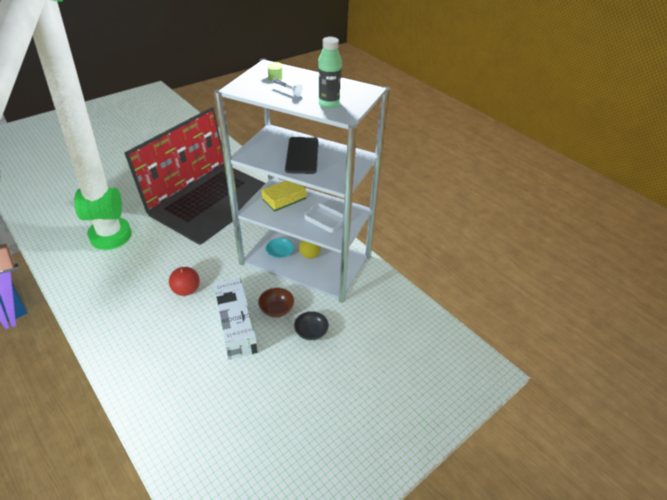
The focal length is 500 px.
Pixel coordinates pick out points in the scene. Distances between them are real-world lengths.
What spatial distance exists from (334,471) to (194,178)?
1.077 meters

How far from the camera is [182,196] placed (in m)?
1.643

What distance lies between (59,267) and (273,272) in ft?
1.987

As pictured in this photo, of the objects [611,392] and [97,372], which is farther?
[611,392]

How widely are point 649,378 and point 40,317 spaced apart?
107.98 inches

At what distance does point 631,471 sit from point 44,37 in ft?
7.622

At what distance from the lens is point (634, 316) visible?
240.5cm

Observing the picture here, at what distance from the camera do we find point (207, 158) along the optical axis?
5.587 feet

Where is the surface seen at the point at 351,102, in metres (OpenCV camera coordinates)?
(0.038, -0.317, 1.060)

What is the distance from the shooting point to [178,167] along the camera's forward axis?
1615 mm

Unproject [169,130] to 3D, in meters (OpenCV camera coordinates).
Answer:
(-0.507, -0.371, 1.536)

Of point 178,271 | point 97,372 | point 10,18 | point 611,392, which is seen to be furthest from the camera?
point 611,392

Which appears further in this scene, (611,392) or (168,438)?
(611,392)

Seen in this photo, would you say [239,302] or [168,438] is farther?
[239,302]

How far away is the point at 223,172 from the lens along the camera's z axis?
1750 mm

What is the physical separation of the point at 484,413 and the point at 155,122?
164.2 cm

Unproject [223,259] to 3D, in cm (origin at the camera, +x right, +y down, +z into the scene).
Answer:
(-32.3, 2.8, 145.0)

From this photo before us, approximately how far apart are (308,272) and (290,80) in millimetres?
531

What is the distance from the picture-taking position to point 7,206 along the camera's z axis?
1598 mm

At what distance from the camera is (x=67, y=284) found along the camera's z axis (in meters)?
1.362

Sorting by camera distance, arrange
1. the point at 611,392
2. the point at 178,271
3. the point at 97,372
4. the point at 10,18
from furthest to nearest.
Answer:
the point at 611,392 → the point at 178,271 → the point at 97,372 → the point at 10,18

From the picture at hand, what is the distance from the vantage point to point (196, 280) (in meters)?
1.317

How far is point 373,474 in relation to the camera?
1012mm
